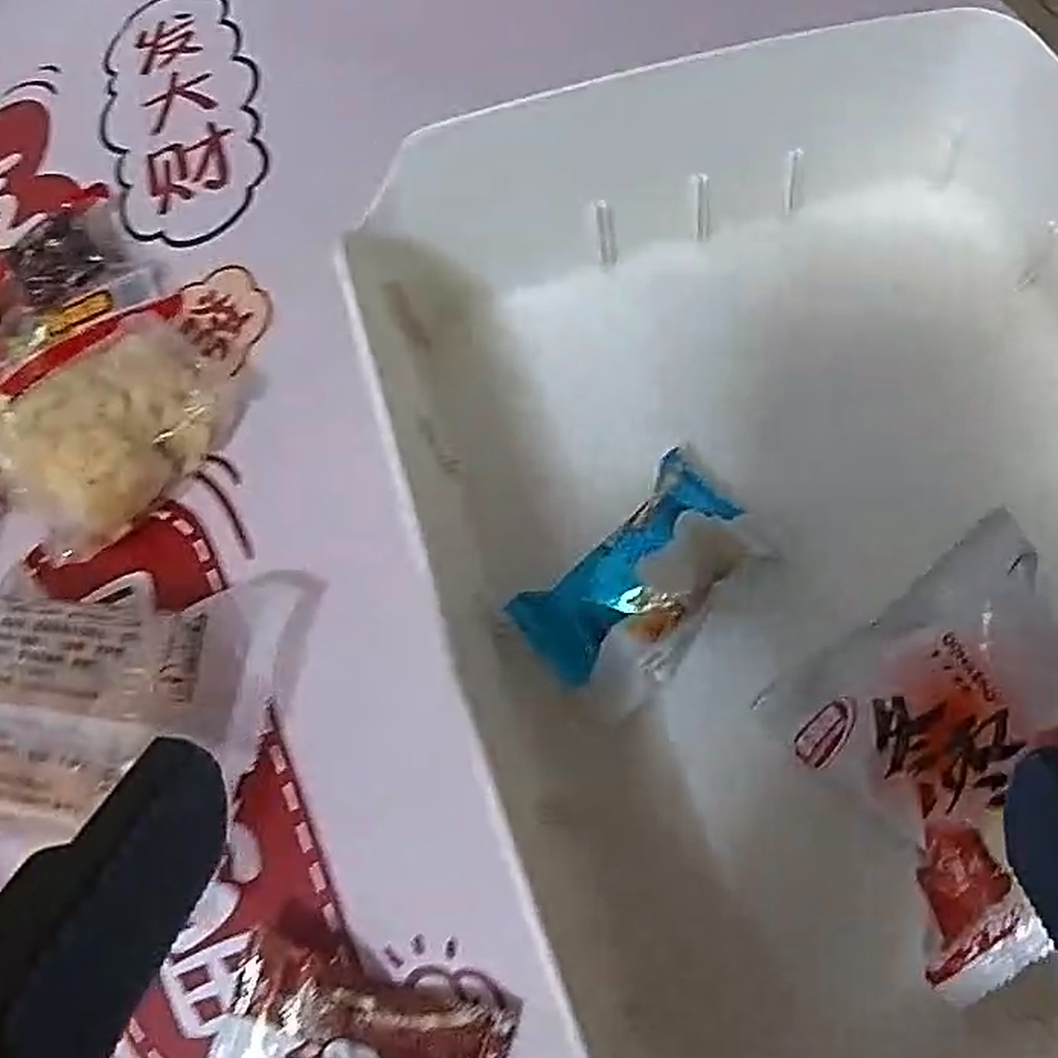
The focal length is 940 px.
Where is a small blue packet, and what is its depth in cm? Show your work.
Position in the image: (615, 625)
Edges: (553, 673), (735, 502)
Size in pixels = √((735 − 553)² + (673 − 502)²) = 250 px
True size ≈ 7.4 cm
Depth = focal length × true size / size in pixels = 940 × 7.4 / 250 = 27.8 cm
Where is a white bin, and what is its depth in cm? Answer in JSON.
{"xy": [886, 267], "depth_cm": 33.6}
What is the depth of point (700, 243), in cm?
34.0
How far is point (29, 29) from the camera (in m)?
0.461
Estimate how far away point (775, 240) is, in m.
0.342
